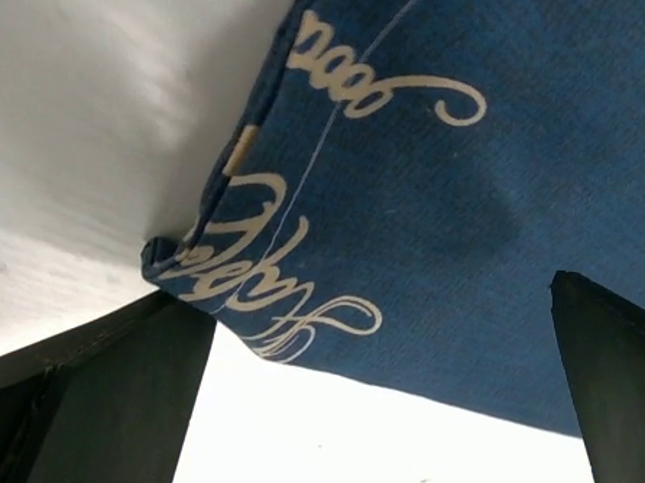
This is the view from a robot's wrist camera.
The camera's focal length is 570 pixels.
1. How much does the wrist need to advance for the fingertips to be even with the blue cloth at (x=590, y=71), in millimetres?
22
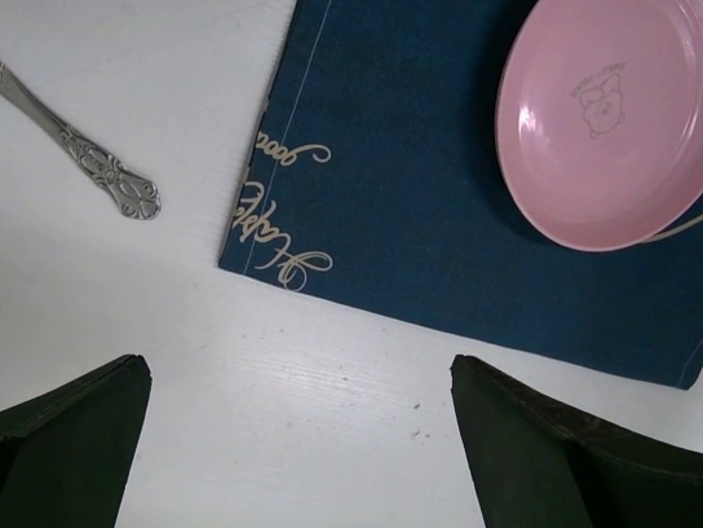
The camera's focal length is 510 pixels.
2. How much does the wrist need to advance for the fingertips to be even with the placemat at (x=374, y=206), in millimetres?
190
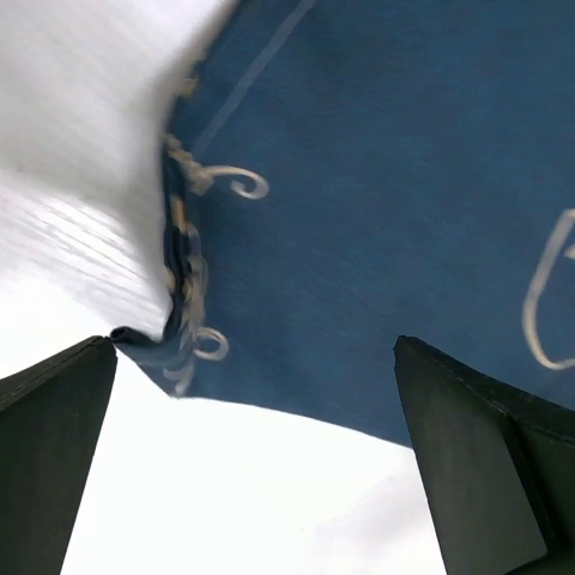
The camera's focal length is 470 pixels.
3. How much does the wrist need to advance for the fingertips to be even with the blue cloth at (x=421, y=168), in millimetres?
83
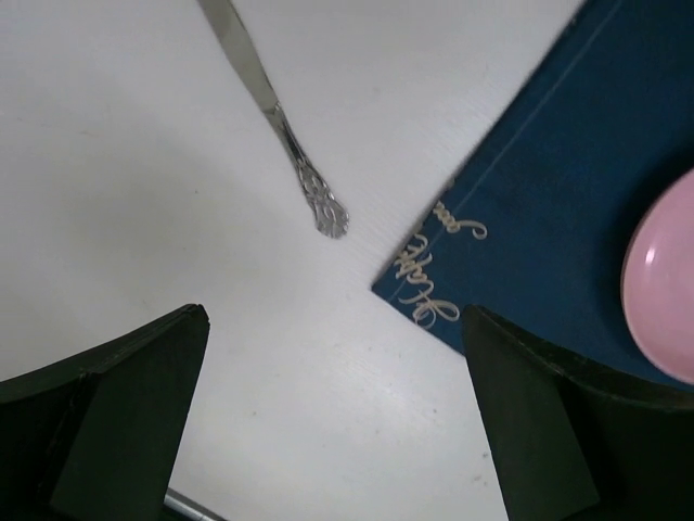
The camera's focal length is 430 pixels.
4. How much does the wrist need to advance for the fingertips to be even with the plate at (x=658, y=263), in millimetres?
136
